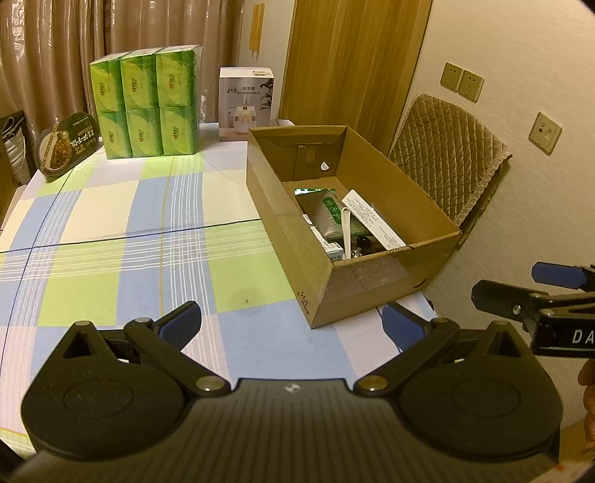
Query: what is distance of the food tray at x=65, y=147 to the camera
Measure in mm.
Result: Roughly 492 mm from the viewpoint.
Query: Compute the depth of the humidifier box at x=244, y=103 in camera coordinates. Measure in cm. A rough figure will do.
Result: 62 cm.
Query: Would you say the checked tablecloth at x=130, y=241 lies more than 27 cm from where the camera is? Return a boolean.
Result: True
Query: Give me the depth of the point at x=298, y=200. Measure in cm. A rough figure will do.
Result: 52 cm from the camera.
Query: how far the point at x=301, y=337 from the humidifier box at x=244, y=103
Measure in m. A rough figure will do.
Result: Roughly 0.55 m in a straight line.
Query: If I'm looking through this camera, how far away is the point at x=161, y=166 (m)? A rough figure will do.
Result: Somewhere near 0.57 m.
